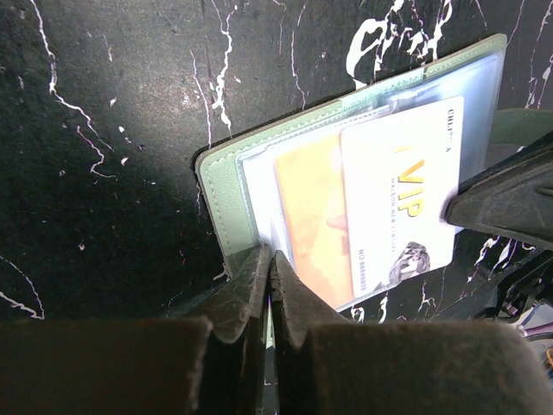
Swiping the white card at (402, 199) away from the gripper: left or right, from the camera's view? Right
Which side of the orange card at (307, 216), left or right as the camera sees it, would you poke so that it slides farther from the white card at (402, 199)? Right
